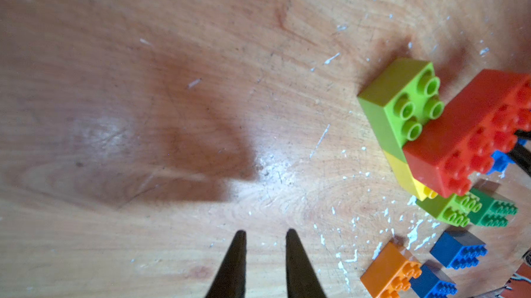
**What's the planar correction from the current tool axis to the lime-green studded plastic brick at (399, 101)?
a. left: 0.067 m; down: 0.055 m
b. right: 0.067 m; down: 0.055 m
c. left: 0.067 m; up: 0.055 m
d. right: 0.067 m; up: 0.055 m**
d

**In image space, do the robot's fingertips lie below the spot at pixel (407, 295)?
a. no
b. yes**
a

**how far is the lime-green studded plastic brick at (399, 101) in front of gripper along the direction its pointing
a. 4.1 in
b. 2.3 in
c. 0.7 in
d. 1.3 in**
d

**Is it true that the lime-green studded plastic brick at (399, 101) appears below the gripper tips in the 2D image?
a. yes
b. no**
b

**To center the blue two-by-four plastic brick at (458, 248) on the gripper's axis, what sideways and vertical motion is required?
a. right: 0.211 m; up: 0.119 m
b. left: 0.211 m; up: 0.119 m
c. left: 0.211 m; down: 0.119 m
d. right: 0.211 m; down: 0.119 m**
d

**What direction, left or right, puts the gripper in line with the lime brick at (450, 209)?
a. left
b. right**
b

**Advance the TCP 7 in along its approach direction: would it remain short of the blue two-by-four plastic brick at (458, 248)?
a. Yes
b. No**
b

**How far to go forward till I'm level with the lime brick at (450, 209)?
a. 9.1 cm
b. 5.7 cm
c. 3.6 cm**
b

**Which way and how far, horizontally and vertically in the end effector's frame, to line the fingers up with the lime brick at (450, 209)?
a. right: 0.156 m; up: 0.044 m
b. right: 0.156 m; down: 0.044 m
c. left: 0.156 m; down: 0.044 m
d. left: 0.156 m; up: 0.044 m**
b

